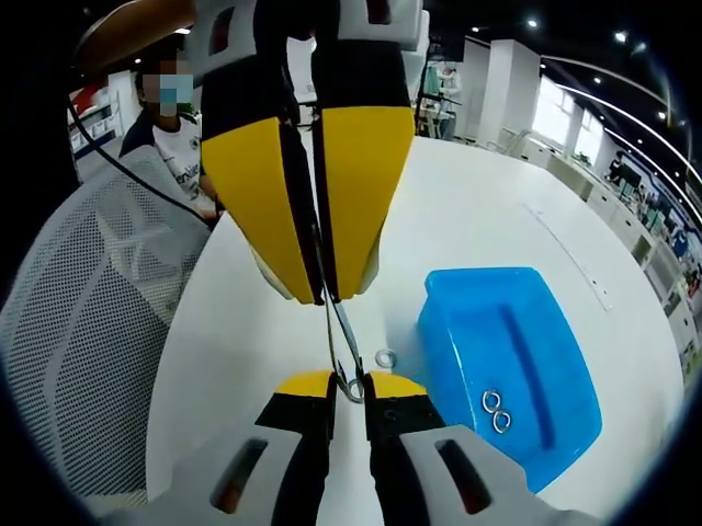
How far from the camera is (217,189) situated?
45mm

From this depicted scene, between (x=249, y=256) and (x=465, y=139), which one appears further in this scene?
(x=465, y=139)

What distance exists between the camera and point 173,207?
0.688 ft

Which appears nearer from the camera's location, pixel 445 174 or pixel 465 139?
pixel 445 174

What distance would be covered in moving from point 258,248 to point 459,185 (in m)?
0.45

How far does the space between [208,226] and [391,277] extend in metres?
0.24

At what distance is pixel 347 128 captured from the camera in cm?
4.3

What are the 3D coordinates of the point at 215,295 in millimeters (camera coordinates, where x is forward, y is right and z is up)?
(195, -132, -26)

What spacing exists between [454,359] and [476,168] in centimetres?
57.9

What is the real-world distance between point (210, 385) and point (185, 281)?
135 mm

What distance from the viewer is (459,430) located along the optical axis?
5.5 cm

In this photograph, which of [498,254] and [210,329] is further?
[498,254]

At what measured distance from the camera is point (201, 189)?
698 millimetres

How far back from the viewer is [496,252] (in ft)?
0.86

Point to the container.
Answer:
(548, 339)

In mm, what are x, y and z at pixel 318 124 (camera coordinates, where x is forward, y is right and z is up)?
(43, -7, 31)

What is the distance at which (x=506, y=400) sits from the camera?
0.13m

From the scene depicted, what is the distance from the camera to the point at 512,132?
2502mm
